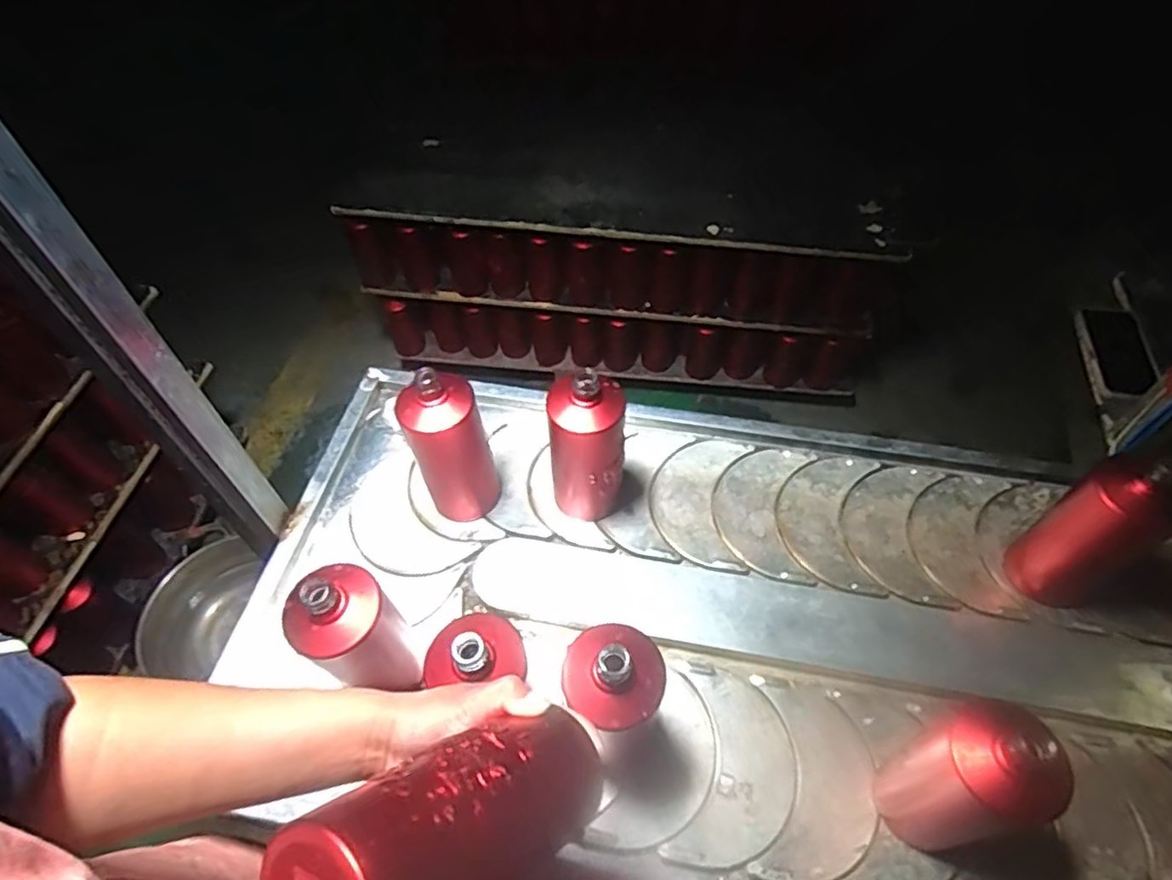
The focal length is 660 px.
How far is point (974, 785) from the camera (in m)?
0.49
